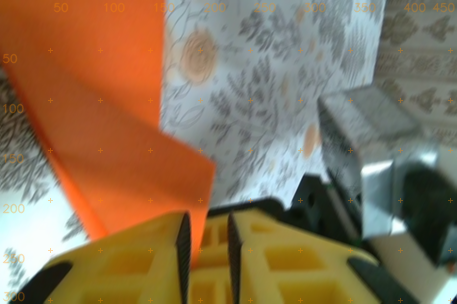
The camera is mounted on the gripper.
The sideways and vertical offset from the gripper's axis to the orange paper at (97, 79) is 1.6 inches to the left and 1.3 inches up.
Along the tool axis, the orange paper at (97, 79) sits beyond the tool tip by 1.5 inches.
